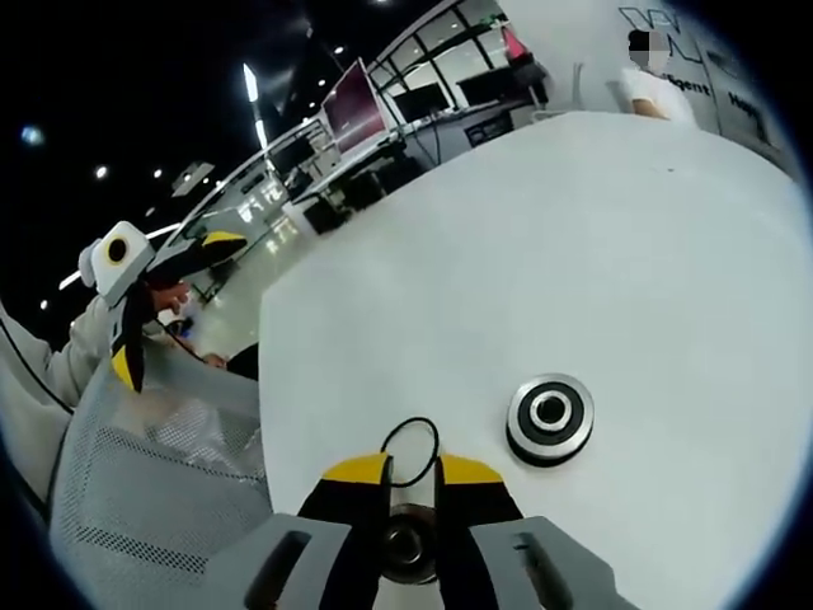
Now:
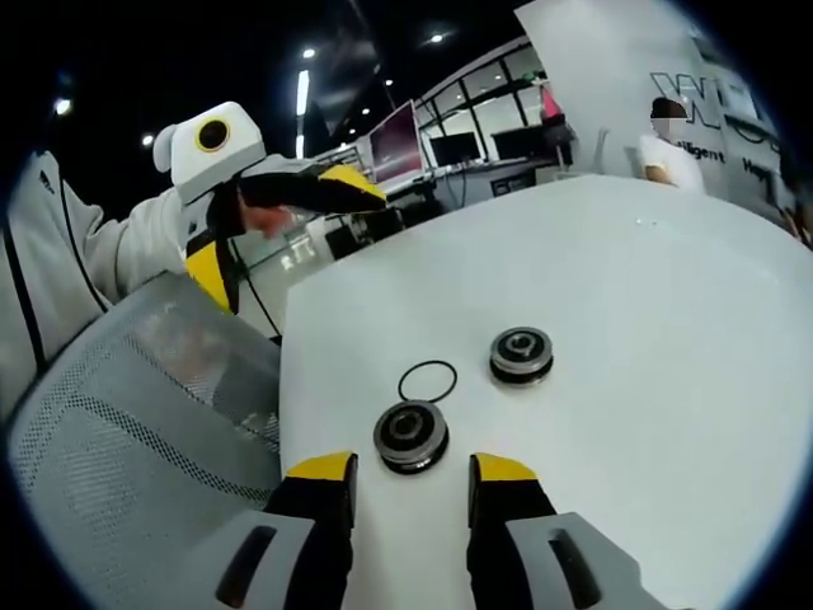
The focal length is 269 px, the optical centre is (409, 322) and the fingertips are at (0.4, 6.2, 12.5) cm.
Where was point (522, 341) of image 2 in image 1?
[550, 404]
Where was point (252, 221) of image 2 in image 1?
[160, 304]
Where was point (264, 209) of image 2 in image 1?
[168, 289]
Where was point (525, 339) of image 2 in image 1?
[554, 403]
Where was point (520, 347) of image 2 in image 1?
[546, 417]
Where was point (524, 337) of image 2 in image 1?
[552, 398]
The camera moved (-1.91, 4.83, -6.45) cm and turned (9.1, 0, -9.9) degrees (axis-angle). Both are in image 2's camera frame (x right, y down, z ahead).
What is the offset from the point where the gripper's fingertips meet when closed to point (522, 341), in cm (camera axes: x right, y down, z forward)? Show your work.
Match in image 1: (550, 404)
Lens distortion: large, but it mostly cancels out here
Without the rotation = (550, 404) rotated by (-9.1, 0, 9.9) degrees = (539, 479)
Disparity in y = 479 - 341 = 138 px
Pixels from centre = 479 - 322 = 157 px
Depth = (focal length * move down - pixels from centre * move ahead) / disparity = (269 * 4.83 - 157 * (-6.45)) / 138 = (1299.27 - (-1012.65)) / 138 = 2311.92 / 138 = 16.8 cm
Right of the camera ~ 7.5 cm
Down from the camera ~ 1.2 cm
From the fingertips = (right, down, depth) - fingertips = (7.5, 1.2, 16.8) - (0.4, 6.2, 12.5) = (7.1, -5.0, 4.3) cm
If I closed now, would that point be between the fingertips? no
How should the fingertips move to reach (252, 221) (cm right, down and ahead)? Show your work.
Match in image 1: (160, 304)
Lens distortion: too large to triangulate
Depth by eye ~ 17.9 cm
Right of the camera ~ -12.7 cm
Down from the camera ~ -8.1 cm
From the fingertips = (right, down, depth) - fingertips = (-12.7, -8.1, 17.9) - (0.4, 6.2, 12.5) = (-13.1, -14.3, 5.4) cm
If I closed now, would that point be between the fingertips? no
